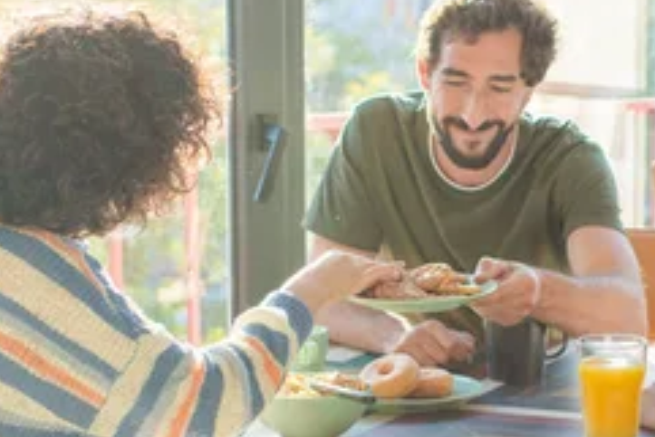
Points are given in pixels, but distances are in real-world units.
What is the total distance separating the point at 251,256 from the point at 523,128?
1.93 feet

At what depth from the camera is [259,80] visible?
3.40m

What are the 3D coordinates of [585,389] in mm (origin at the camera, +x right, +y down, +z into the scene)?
(283, 188, 2148)

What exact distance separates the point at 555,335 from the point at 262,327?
757mm

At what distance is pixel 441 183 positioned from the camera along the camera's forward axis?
120 inches

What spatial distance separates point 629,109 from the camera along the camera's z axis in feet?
12.7

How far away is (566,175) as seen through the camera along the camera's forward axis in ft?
9.87

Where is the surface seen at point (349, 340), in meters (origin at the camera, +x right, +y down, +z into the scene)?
(0.03, 0.17, 2.78)

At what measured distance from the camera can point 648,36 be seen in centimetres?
386

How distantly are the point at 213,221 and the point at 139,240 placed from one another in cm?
13

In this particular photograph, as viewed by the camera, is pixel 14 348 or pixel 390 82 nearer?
pixel 14 348

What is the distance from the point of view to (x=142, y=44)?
207cm

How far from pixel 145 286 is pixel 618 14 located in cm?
109

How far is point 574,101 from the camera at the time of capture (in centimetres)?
384

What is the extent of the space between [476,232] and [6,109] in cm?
118

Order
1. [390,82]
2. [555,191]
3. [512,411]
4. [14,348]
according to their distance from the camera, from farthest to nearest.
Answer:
1. [390,82]
2. [555,191]
3. [512,411]
4. [14,348]

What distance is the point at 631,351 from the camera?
2159mm

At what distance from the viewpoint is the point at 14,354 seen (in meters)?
1.95

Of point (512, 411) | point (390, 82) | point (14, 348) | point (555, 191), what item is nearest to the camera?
point (14, 348)

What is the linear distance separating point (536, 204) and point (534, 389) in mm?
591

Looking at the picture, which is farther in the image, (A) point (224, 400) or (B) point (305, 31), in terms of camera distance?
(B) point (305, 31)

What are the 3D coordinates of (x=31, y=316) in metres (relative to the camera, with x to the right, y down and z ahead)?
(-0.29, 0.10, 1.96)

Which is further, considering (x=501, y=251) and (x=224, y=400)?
(x=501, y=251)
